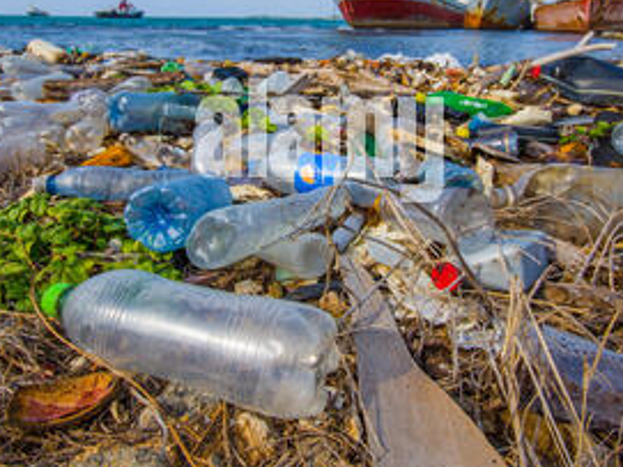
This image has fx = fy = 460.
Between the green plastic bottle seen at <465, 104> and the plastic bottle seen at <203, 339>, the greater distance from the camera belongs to the green plastic bottle.
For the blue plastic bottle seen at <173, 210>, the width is 3 in.
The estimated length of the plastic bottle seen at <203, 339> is 11 in.
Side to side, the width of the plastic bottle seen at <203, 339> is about 4 in.
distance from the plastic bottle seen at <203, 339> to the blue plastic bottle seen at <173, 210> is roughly 8 in
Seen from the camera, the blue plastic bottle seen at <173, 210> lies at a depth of 23 in.
